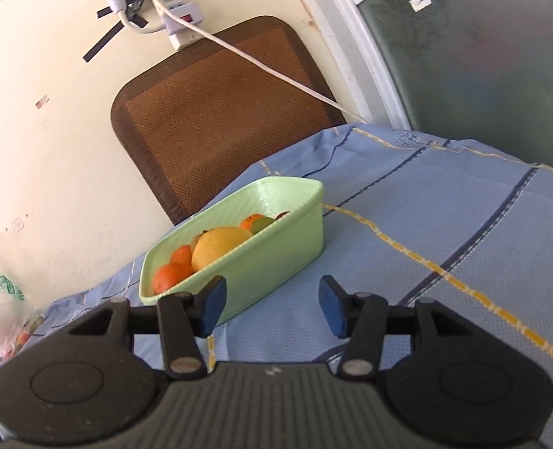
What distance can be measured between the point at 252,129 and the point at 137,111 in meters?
0.207

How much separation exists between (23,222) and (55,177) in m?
0.135

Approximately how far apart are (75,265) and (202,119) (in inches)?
15.54

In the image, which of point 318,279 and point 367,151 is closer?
point 318,279

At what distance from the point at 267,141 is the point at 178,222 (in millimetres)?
220

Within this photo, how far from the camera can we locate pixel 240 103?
18.85 inches

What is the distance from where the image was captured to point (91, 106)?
1.379ft

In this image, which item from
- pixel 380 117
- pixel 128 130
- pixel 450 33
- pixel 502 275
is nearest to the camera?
pixel 502 275

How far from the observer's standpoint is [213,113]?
472 millimetres

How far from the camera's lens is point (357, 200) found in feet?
0.958

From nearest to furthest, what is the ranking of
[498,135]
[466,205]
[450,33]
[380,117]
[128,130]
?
1. [466,205]
2. [450,33]
3. [498,135]
4. [128,130]
5. [380,117]

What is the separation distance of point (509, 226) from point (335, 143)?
35.4 centimetres

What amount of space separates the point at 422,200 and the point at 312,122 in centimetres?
34.5

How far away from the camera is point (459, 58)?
274 millimetres

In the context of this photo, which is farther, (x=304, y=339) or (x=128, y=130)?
(x=128, y=130)

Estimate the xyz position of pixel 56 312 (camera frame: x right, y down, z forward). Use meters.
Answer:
(-0.475, 0.196, 0.475)

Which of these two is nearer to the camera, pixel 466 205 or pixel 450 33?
pixel 466 205

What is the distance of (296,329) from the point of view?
0.579 ft

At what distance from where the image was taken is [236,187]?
0.500 metres

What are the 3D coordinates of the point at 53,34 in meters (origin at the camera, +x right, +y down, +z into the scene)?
(-0.441, -0.372, 0.348)

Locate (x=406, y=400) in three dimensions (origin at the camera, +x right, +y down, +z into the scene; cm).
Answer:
(2.5, 3.4, 4.5)

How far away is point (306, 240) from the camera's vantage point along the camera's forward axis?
222 millimetres

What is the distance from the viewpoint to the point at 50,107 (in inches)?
15.52
